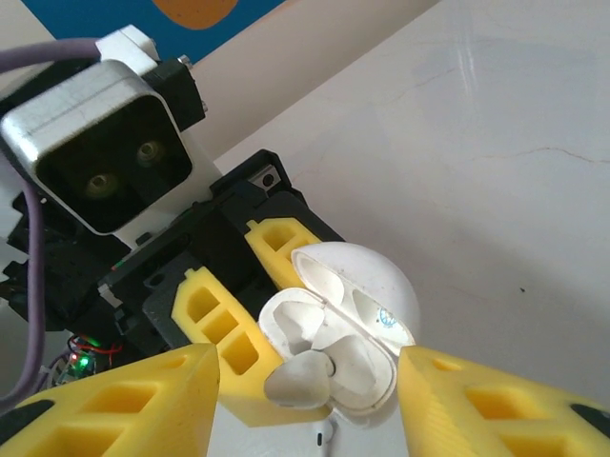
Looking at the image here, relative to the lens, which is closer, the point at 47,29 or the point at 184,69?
the point at 184,69

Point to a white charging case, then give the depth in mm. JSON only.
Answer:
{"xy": [355, 366], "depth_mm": 103}

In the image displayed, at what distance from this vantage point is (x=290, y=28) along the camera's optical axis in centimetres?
64.9

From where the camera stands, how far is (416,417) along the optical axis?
0.080 metres

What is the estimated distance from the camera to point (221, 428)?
0.299 meters

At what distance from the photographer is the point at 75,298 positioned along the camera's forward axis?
1.185 ft

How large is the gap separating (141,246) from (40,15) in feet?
1.770

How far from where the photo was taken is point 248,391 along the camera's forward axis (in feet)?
0.357

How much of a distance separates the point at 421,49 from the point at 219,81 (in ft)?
1.098

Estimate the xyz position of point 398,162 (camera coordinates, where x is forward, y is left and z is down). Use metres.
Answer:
(0.418, -0.109, -0.073)

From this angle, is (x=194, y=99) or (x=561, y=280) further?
(x=561, y=280)

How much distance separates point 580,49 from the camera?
40.6cm

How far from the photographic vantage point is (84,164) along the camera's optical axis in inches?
4.21

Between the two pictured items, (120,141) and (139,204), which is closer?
(120,141)

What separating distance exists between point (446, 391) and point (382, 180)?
0.357m

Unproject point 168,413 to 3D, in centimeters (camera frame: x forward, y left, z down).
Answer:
(6.2, 2.2, 3.1)

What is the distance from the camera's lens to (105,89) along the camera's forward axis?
0.106 metres

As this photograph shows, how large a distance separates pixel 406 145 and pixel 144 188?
1.178ft
